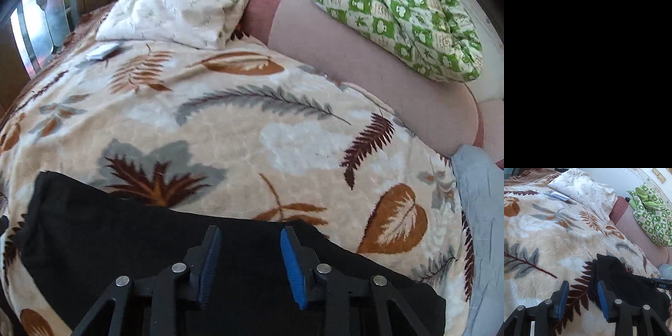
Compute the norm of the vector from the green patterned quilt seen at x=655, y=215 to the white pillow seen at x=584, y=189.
20.2 in
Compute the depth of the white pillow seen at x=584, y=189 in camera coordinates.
17.0 in
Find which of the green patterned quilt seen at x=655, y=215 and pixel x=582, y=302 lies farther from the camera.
the green patterned quilt seen at x=655, y=215
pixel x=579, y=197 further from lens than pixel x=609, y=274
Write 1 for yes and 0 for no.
1
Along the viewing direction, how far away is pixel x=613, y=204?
22.5 in
